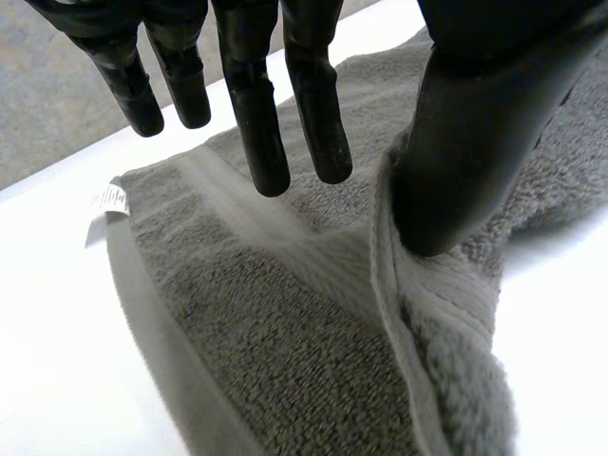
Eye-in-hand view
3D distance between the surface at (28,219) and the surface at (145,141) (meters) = 0.19
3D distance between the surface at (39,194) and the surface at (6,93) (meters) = 0.18
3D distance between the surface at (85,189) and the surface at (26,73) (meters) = 0.23
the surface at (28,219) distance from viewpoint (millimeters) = 439
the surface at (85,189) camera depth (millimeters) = 463
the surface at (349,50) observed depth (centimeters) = 61
